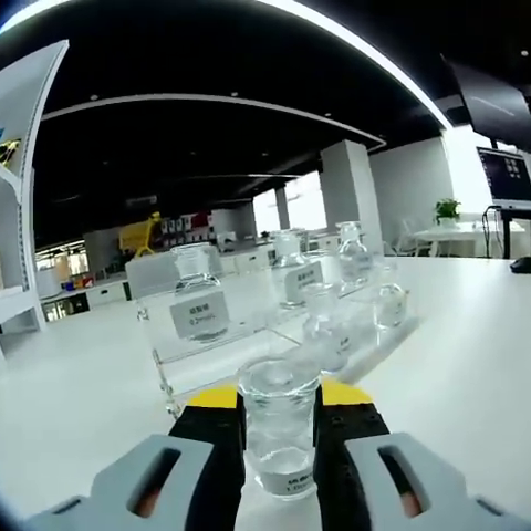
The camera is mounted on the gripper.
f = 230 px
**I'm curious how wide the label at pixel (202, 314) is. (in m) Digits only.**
0.031

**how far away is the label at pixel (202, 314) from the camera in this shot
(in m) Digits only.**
0.193

